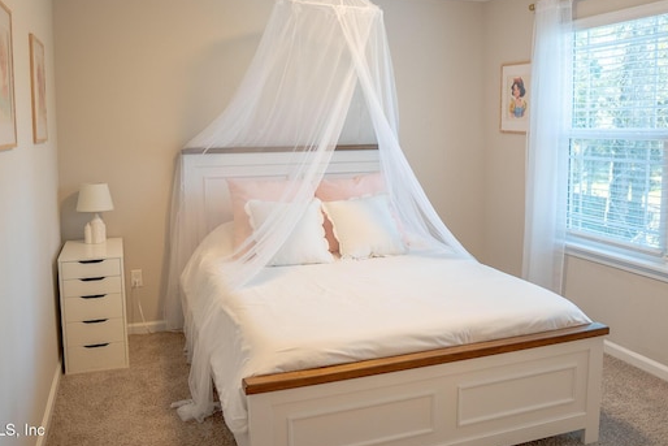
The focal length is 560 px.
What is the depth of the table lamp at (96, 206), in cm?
363.9
